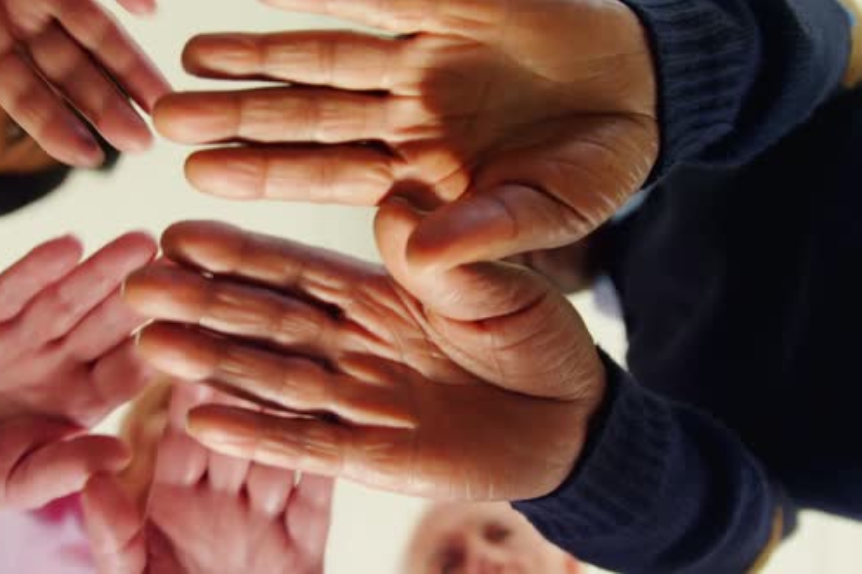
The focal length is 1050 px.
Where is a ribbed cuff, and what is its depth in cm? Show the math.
Location: (609, 469)
Edge pixels: (562, 543), (654, 396)
Size in the image = √((654 - 562)² + (543 - 396)²) = 173 px
Physical size ≈ 7.2 cm
Distance from the camera = focal length · physical size / size in the image = 1050 · 7.2 / 173 = 43.7 cm
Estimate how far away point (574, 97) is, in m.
0.395
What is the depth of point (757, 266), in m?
0.490
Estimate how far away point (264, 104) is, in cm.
40.0
